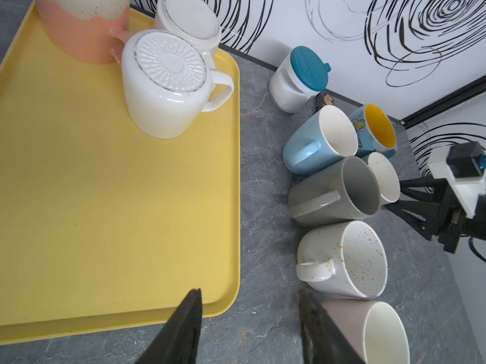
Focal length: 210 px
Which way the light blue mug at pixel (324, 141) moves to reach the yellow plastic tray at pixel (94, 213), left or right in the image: left.
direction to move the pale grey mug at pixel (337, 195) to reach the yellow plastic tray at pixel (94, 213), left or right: left
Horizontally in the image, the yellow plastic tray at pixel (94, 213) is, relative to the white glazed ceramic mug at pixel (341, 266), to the left.
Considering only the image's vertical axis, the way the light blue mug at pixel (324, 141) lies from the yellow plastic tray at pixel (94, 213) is up.
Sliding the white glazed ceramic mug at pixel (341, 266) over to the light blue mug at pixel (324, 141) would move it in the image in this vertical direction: up.
